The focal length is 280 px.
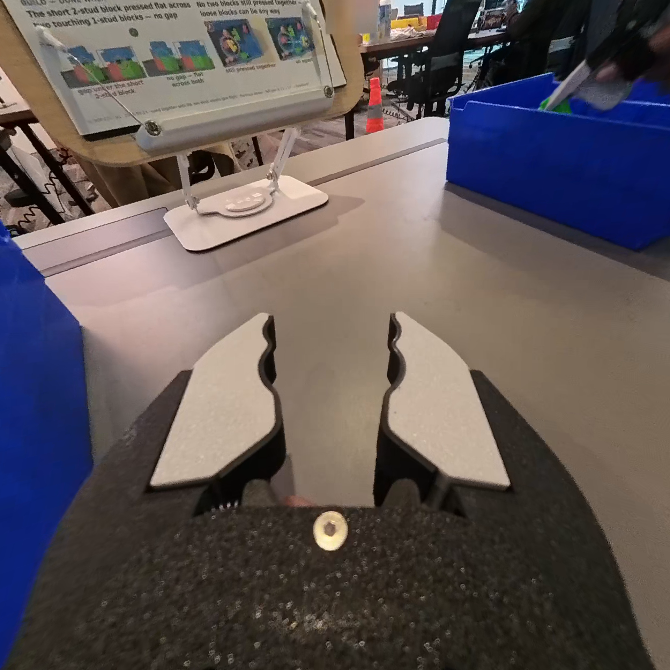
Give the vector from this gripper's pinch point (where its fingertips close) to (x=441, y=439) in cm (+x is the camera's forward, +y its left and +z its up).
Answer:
(-7.4, -2.7, -3.5)

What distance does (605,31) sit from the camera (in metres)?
1.469

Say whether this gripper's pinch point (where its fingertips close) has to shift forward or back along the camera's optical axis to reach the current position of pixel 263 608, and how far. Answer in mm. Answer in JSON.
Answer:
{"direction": "back", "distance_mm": 103}

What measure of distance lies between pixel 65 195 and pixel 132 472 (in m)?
3.423

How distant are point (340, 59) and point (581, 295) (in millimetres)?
372

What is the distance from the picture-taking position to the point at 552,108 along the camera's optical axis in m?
0.338

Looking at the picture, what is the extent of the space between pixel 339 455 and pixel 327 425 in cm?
2.2

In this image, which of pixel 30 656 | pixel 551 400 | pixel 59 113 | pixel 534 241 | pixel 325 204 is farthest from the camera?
pixel 325 204

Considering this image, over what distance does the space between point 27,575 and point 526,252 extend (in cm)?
41.7

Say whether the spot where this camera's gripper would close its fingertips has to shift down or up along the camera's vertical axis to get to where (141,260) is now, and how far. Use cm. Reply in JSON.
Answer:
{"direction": "up", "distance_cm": 8.6}

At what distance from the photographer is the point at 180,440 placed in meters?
0.069

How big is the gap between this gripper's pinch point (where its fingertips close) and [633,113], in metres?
0.535

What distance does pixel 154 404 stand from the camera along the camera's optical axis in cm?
7.8

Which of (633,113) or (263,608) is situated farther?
(633,113)

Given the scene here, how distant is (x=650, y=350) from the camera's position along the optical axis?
0.208 m

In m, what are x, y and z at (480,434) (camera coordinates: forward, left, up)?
(0.070, -0.036, -0.025)

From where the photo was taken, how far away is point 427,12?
4.333 metres

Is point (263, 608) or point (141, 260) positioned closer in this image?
point (263, 608)

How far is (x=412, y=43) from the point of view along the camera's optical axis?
6.906ft

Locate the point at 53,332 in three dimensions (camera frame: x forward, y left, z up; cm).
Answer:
(21.6, 21.6, 0.2)

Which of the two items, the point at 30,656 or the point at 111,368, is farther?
the point at 111,368

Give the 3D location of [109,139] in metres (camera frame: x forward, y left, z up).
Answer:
(0.252, 0.202, 0.175)

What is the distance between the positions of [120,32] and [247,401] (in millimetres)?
362

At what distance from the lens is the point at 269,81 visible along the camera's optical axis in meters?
0.302

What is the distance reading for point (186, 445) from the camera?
0.067 meters

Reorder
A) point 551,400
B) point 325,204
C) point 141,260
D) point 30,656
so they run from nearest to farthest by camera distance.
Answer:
point 30,656 < point 551,400 < point 141,260 < point 325,204

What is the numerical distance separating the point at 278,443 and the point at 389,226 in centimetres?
35.0
